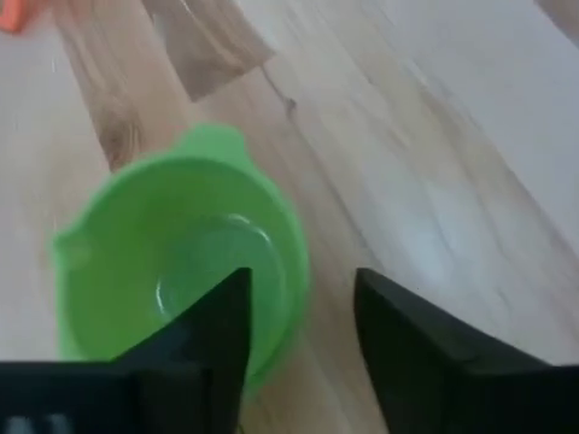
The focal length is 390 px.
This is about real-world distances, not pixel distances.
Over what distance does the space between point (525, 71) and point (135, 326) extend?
158 mm

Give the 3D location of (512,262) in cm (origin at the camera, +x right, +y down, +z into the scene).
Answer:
(7.1, 1.5, 12.8)

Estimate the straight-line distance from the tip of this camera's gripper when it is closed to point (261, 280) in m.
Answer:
0.025

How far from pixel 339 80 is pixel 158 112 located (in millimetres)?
76

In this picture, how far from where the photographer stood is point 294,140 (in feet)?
0.492

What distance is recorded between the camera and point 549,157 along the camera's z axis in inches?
5.29

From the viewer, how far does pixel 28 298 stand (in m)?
0.150

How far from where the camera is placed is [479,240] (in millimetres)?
131

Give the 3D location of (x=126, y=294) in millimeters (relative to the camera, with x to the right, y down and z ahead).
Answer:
(-50, 24, 115)

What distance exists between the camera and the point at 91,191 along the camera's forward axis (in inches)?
6.23

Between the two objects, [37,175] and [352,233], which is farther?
[37,175]

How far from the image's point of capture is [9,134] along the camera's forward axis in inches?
6.80

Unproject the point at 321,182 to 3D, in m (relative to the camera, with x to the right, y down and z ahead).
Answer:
(0.012, -0.013, 0.144)

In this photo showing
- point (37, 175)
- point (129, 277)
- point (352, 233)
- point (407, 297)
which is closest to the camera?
point (407, 297)

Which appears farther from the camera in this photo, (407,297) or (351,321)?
(351,321)

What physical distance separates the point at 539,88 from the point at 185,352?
0.484ft

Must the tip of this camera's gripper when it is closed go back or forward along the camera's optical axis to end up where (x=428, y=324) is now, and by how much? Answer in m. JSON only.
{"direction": "back", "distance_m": 0.037}

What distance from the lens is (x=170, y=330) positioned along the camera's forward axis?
2.64 inches

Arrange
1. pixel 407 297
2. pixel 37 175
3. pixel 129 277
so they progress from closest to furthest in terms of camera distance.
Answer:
pixel 407 297 < pixel 129 277 < pixel 37 175

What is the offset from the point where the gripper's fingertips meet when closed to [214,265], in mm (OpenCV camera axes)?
(-30, -3, 22)

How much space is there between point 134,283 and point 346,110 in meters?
0.098

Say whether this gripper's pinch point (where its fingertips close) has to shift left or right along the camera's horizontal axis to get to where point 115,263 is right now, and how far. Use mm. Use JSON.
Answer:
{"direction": "left", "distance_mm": 55}

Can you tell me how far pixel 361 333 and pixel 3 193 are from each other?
16.5cm

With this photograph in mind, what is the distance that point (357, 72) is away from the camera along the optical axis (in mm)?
153

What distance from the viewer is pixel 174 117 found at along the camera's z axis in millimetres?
161

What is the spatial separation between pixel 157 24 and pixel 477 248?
0.534 ft
